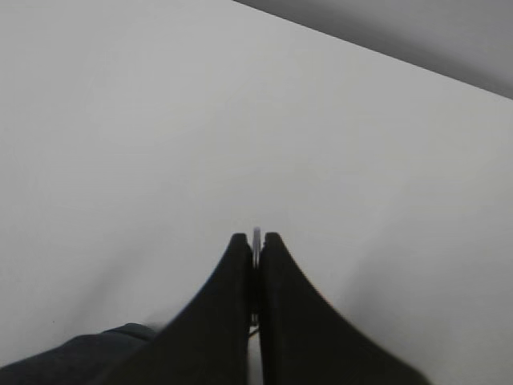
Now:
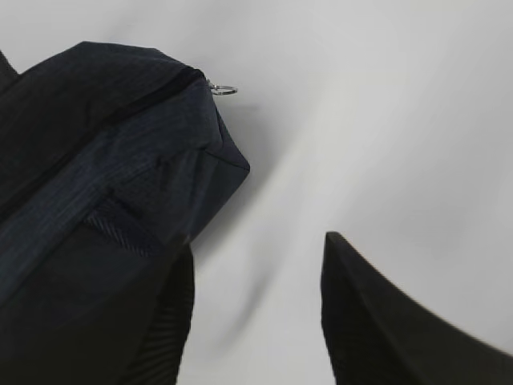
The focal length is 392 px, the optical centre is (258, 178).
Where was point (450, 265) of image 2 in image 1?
out of view
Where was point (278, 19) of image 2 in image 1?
[352, 236]
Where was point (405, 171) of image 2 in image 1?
out of view
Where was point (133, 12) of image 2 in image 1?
[144, 214]
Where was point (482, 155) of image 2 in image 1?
out of view
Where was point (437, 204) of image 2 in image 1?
out of view
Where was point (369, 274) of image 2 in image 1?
on the gripper
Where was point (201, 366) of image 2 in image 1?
out of view
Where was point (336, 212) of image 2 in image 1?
out of view
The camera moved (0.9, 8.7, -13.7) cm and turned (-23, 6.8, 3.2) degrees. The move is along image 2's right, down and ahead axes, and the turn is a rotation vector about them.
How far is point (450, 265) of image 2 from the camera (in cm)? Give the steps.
In image 1: out of view, so can't triangulate
Depth ≈ 35.4 cm
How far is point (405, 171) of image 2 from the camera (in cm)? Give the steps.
In image 1: out of view, so can't triangulate
Depth ≈ 36.2 cm
